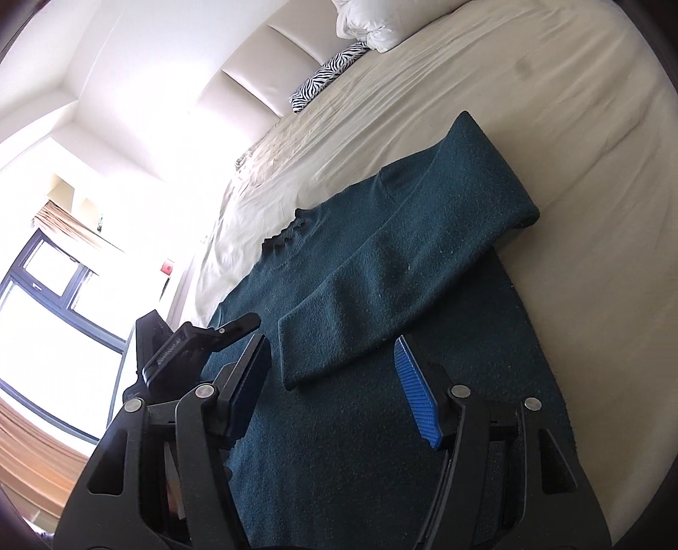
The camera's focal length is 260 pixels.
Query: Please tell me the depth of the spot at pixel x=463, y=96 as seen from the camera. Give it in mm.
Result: around 299 millimeters
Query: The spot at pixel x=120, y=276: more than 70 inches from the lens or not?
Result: yes
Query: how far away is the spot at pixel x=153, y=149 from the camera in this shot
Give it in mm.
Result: around 1850 millimeters
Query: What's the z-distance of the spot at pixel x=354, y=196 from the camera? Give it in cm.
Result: around 36 centimeters
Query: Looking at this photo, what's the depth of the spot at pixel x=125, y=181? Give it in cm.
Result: around 175 centimeters
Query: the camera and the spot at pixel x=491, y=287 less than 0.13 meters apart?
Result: no
